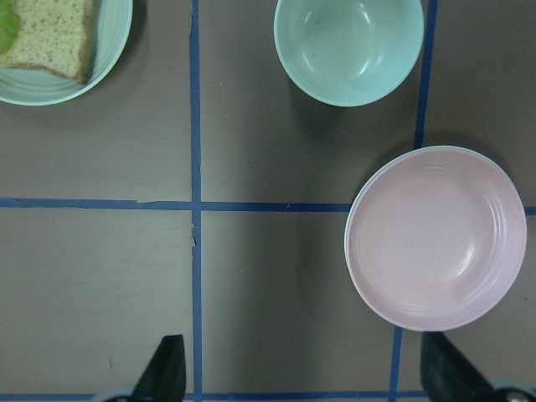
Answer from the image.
To get the tool pointing straight at the cream-white plate at pixel [23, 87], which way do I go and by how much?
left by 260 mm; up by 148 mm
Do we move right or left to line up with the pale pink plate at pixel [436, 230]?
right
How much further along its pointing direction must the tool tip go to reach the level of the pale pink plate at pixel [436, 230]?
~280 mm
